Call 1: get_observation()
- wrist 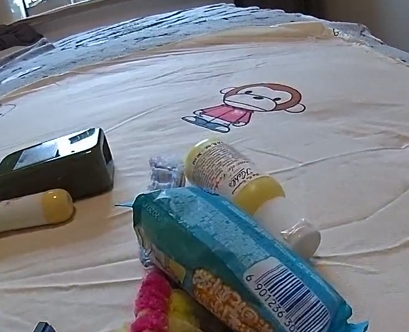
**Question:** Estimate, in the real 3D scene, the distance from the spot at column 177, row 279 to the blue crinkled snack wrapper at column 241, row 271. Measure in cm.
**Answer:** 2.2 cm

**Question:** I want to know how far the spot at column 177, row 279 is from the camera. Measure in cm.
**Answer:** 10.6 cm

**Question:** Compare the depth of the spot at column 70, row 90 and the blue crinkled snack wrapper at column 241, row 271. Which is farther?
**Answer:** the spot at column 70, row 90

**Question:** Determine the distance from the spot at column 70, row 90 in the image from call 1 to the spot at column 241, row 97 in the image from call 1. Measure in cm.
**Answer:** 24.0 cm

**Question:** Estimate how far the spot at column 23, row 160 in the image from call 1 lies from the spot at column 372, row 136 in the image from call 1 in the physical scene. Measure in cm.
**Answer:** 25.4 cm

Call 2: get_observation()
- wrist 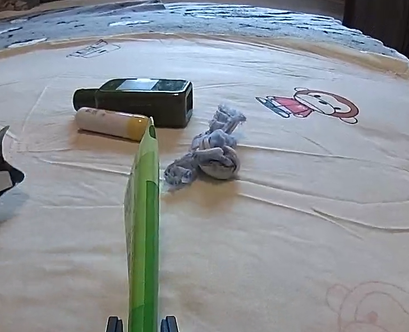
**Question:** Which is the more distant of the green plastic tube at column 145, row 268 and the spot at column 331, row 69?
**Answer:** the spot at column 331, row 69

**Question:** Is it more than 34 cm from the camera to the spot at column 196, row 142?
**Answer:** no

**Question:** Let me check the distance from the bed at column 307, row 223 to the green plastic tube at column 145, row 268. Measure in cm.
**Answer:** 11.8 cm

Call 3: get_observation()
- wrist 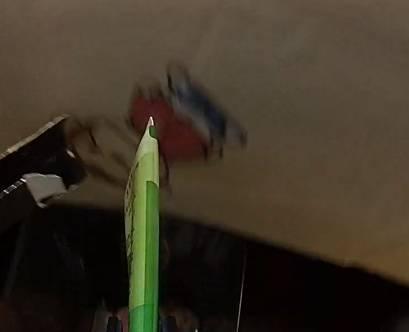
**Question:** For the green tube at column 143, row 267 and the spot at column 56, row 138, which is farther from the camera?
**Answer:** the spot at column 56, row 138

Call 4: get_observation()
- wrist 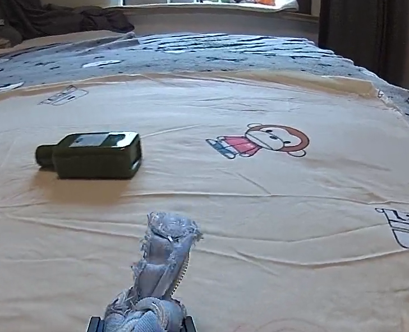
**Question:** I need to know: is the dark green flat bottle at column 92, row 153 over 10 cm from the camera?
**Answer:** yes

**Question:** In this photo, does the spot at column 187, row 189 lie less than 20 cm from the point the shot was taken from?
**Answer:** no

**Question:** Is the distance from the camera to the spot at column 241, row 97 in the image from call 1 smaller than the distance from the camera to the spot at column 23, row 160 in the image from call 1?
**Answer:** no

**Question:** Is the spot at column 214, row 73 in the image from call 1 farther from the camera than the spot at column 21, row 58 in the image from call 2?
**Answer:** no

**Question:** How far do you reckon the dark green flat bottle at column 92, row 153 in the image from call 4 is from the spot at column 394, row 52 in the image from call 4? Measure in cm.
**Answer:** 172.0 cm

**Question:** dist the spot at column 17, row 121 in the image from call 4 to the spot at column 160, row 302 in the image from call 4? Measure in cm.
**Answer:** 45.9 cm

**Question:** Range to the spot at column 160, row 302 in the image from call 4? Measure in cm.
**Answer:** 10.9 cm

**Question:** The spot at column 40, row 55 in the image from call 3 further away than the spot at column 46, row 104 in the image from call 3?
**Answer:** no

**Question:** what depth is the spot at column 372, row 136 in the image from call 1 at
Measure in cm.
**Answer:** 24.7 cm

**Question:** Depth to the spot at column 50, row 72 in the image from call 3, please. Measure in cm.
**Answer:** 15.5 cm

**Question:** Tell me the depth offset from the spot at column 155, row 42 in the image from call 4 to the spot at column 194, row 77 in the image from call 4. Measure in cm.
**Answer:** -48.1 cm

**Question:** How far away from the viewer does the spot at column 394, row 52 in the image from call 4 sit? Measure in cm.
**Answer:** 150.3 cm

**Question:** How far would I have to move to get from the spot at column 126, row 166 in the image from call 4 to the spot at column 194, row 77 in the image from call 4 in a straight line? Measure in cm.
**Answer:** 36.3 cm

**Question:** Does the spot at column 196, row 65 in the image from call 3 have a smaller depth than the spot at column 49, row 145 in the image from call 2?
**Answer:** yes

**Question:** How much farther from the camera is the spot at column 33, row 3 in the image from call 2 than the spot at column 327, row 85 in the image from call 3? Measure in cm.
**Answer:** 128.3 cm

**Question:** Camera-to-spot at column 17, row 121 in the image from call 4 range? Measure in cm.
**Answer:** 46.5 cm

